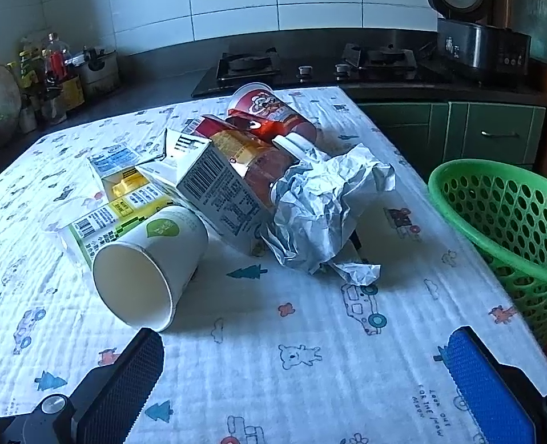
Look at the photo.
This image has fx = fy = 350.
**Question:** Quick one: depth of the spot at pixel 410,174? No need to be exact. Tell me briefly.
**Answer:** Roughly 402 millimetres.

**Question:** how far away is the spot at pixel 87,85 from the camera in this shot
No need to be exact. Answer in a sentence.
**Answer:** It's about 1059 millimetres away.

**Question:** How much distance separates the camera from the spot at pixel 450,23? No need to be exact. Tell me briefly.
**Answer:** Roughly 907 millimetres.

